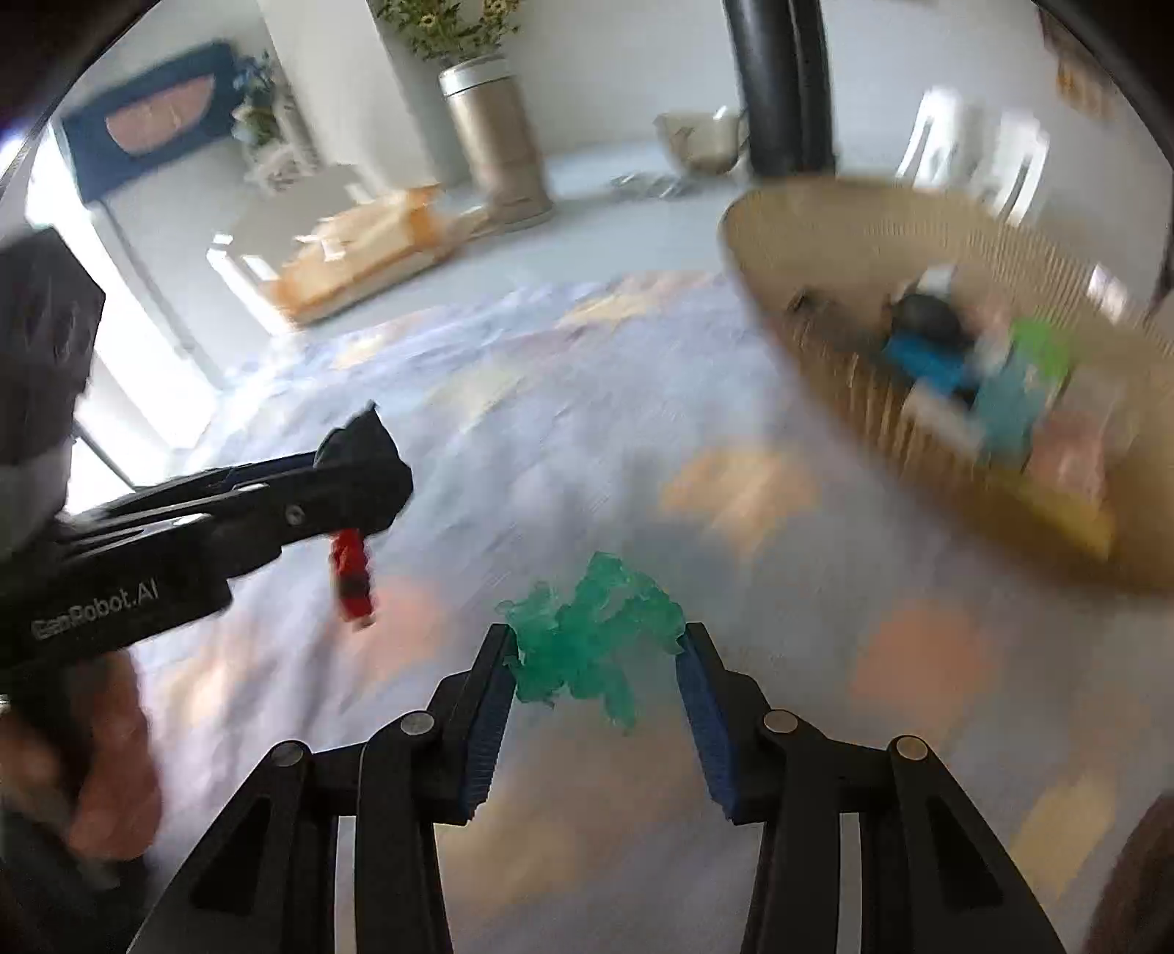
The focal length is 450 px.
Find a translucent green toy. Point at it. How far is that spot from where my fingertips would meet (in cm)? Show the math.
Where the fingertips would meet: at (594, 646), depth: about 12.9 cm
Translucent green toy: at (569, 643), depth: about 11.1 cm
Ahead = object depth - fingertip depth = 11.1 - 12.9 = -1.8 cm
Right of the fingertips: about -0.7 cm
Down from the fingertips: about -0.6 cm
Straight-line distance = sqrt(ahead^2 + right^2 + down^2) = sqrt((-1.8)^2 + (-0.7)^2 + (-0.6)^2) = 2.0 cm
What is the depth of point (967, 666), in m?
0.10
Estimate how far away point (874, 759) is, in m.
0.06
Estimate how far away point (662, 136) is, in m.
0.37
